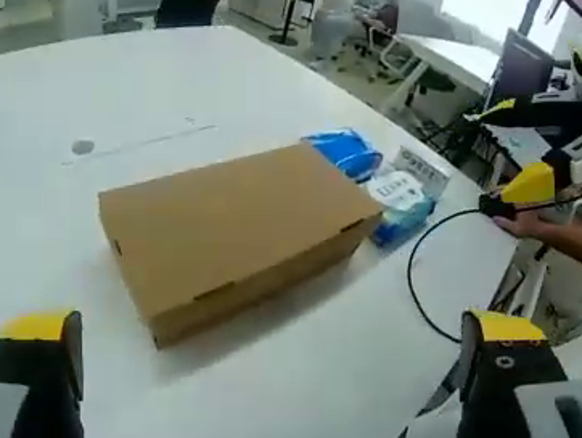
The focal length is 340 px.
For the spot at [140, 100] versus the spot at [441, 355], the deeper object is the spot at [140, 100].
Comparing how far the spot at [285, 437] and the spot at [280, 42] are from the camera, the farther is the spot at [280, 42].
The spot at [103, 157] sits 19.0 inches from the camera.
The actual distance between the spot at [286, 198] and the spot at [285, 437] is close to 10.3 inches.
